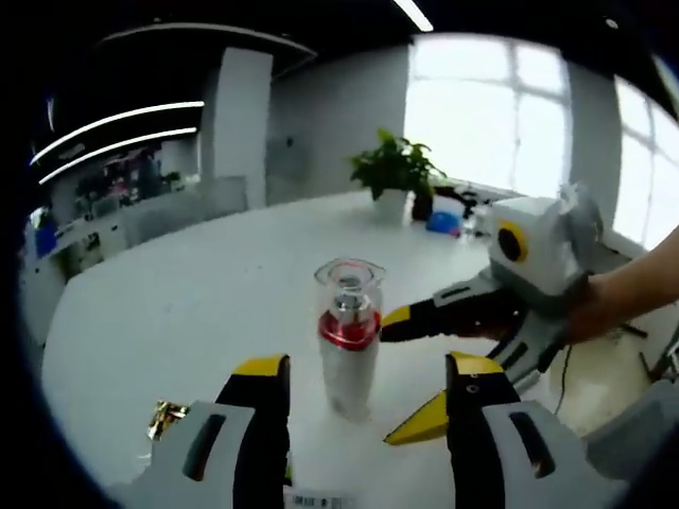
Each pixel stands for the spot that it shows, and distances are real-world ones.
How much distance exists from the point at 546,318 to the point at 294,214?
3.100 ft

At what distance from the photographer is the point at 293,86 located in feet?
7.965

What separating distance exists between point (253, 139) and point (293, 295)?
8.353 ft

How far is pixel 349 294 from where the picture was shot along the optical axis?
135 mm

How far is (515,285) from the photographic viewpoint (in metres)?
0.134

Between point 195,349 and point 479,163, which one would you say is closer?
point 195,349

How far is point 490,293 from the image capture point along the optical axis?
0.510ft

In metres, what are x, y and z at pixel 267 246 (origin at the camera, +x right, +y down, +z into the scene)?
(-0.265, -0.041, 0.597)

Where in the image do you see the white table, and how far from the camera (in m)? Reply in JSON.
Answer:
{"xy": [191, 308], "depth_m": 0.321}

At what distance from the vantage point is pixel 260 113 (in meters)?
2.036

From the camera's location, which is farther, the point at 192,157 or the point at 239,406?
the point at 192,157

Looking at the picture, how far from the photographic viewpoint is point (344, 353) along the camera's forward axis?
0.470 feet

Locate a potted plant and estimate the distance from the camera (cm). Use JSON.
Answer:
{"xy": [393, 175], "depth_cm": 80.7}

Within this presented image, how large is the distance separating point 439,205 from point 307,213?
0.555 meters

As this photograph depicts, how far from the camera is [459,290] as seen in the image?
0.585 ft

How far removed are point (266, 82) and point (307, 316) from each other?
2887 millimetres

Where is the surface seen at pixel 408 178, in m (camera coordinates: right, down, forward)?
(0.184, -0.321, 0.824)

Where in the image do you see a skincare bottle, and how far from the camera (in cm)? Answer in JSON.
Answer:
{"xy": [347, 345], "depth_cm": 14.1}

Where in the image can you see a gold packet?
[164, 415]

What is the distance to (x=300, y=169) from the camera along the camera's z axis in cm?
284.0

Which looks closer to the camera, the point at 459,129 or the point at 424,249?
the point at 424,249
